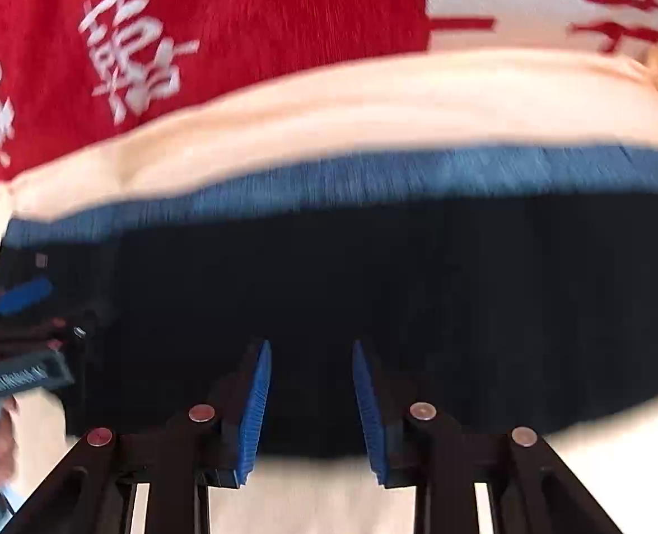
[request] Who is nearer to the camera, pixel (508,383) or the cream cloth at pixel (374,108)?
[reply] Pixel (508,383)
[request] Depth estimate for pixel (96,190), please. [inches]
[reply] 14.0 in
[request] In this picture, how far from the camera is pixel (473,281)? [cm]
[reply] 16.7 cm
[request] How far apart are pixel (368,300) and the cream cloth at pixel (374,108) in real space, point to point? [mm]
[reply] 146 mm
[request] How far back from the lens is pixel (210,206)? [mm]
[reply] 243 mm
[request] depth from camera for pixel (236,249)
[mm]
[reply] 222 mm
